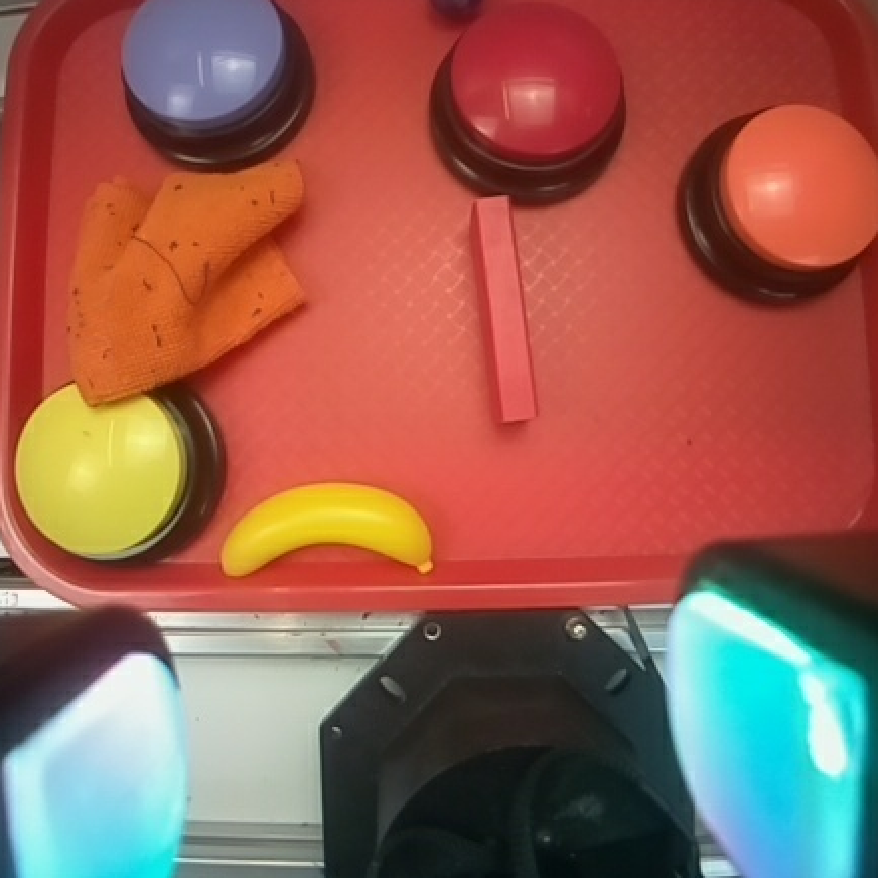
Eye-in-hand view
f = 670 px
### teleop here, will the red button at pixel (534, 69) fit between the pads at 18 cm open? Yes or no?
Yes.

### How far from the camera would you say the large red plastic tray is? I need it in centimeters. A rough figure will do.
Roughly 31 cm.

